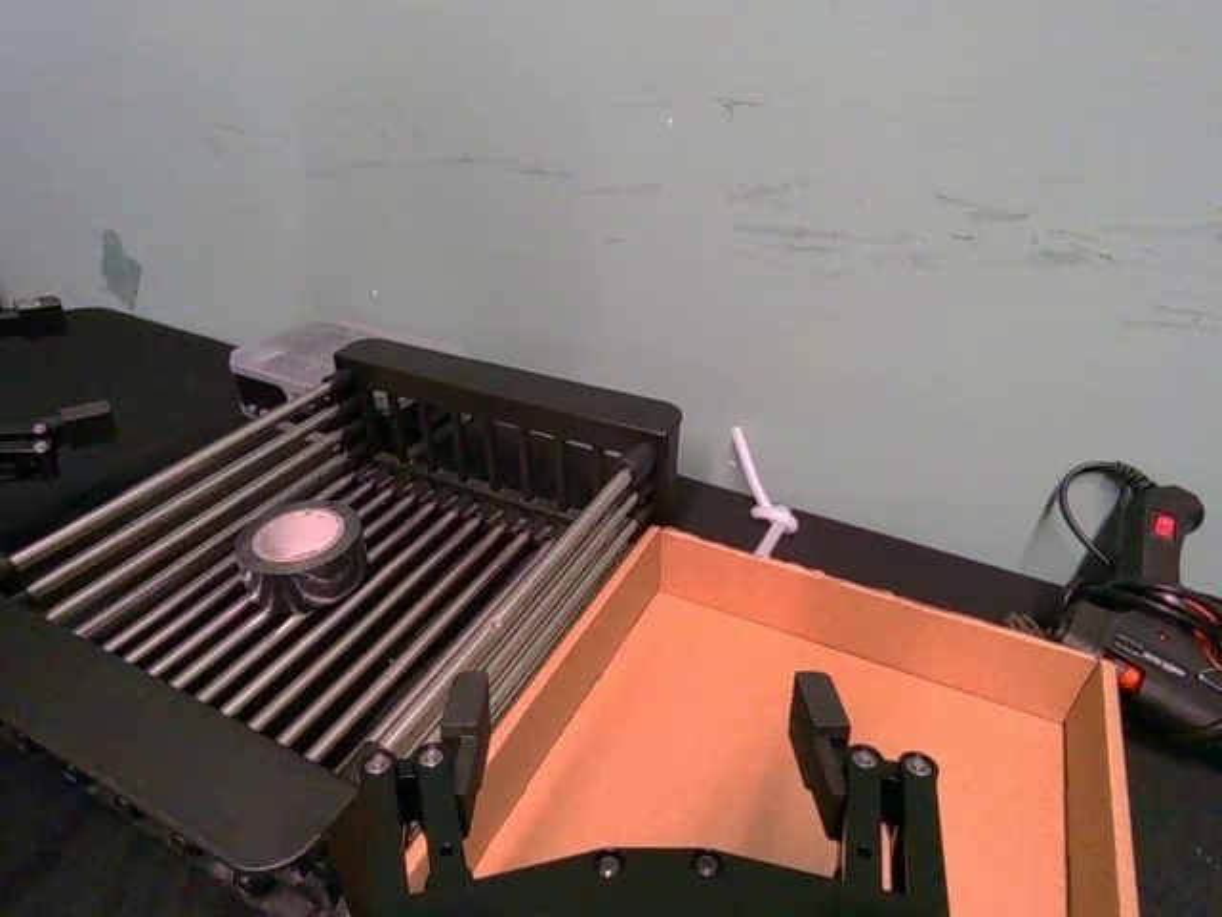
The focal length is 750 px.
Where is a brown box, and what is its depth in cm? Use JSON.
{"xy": [646, 740], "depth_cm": 31.4}
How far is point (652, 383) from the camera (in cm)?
47.4
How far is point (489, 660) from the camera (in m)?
0.269
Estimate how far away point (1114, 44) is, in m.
0.293
